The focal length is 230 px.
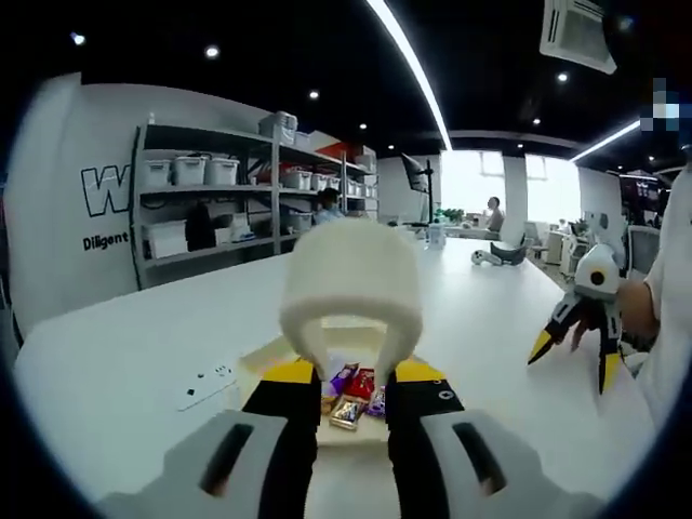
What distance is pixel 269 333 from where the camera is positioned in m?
0.359

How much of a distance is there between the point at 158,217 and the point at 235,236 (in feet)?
2.941

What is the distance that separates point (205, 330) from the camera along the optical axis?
347mm

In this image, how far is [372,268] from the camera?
0.191 feet

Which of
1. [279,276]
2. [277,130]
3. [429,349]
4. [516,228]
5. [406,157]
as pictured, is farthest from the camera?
[516,228]

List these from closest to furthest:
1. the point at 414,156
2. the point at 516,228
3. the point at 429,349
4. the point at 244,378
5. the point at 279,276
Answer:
the point at 244,378 < the point at 429,349 < the point at 279,276 < the point at 516,228 < the point at 414,156

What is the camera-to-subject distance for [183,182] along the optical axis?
140.0 cm

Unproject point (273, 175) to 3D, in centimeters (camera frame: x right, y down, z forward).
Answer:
(-82.5, -89.0, 220.5)

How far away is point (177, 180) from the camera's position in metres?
1.365

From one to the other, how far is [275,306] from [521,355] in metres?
0.483

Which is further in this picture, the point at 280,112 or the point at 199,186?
the point at 280,112

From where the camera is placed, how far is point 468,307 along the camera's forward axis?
0.440 m

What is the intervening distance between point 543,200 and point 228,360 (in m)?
6.397

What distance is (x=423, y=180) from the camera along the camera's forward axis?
6.805ft

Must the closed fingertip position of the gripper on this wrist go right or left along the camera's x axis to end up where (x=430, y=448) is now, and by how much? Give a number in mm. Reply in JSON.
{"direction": "right", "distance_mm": 24}

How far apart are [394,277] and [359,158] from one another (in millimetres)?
4992

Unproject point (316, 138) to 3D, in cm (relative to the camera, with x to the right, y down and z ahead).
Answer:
(-63.2, -219.9, 371.5)

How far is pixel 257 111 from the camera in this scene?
2.487 meters

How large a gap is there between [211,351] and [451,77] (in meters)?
3.715

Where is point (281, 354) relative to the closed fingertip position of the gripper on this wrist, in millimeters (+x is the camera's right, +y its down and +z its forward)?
(-89, 75, 151)

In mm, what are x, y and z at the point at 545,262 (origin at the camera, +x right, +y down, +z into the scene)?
(4252, 52, 3644)

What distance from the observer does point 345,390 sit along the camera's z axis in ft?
0.695

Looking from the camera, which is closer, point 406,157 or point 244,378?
point 244,378

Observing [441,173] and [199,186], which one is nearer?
[199,186]

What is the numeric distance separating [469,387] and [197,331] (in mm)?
443

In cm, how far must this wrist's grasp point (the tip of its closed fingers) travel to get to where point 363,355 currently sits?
18.4

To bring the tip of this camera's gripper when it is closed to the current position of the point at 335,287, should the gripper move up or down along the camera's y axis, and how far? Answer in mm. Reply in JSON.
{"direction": "up", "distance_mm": 44}
